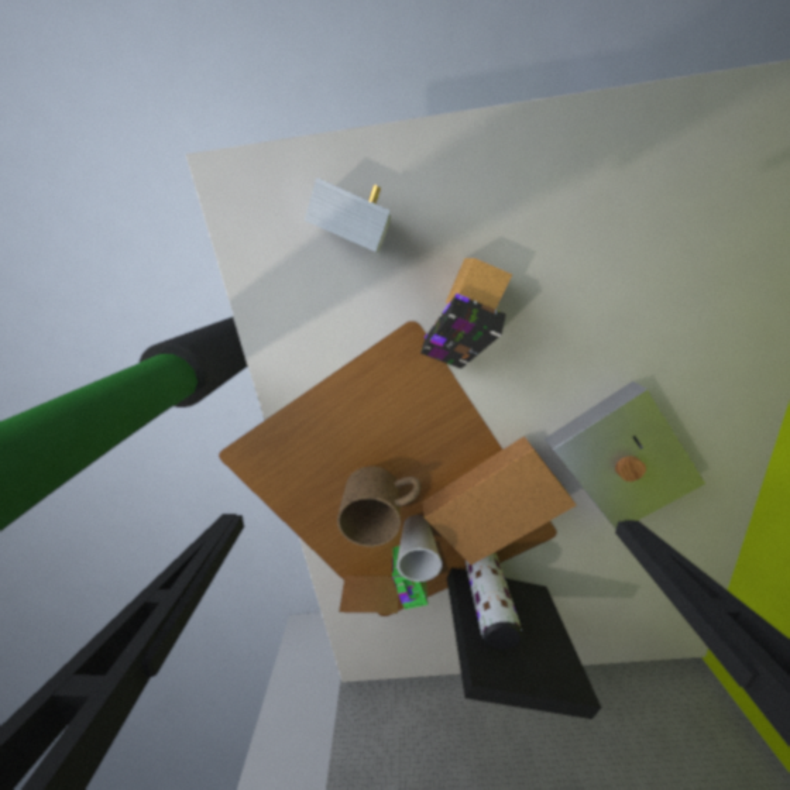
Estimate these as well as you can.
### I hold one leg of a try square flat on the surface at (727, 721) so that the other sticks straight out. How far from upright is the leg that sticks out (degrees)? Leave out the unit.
90

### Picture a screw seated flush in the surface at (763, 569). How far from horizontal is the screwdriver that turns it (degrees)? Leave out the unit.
0

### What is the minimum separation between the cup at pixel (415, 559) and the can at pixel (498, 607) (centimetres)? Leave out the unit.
7.3

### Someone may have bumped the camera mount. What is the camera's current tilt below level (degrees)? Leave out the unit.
68

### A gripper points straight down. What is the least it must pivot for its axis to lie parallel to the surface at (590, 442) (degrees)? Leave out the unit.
90

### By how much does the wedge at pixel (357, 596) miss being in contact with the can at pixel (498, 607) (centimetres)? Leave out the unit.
12.2

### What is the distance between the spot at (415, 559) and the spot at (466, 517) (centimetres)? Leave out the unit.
10.5

